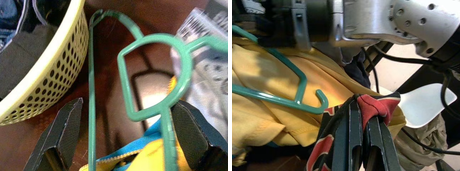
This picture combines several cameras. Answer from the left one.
The camera is separated from the surface at (46, 33) by 13 centimetres.
The surface at (204, 155) sits 7 centimetres from the camera.
From the viewpoint, the surface at (151, 84) is farther than the surface at (64, 159) by approximately 10 centimetres.
